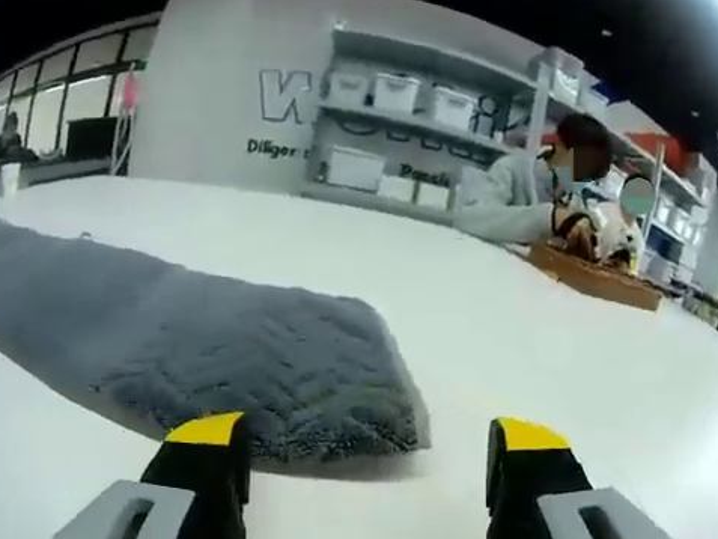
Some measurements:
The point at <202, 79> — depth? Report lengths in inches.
83.5 inches.
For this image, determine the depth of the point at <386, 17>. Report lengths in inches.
82.0 inches.
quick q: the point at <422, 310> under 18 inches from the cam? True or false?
True.
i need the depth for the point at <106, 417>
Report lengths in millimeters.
103 millimeters.
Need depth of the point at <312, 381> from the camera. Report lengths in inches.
5.9 inches.
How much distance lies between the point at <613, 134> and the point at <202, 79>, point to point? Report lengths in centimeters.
354.0 centimeters.
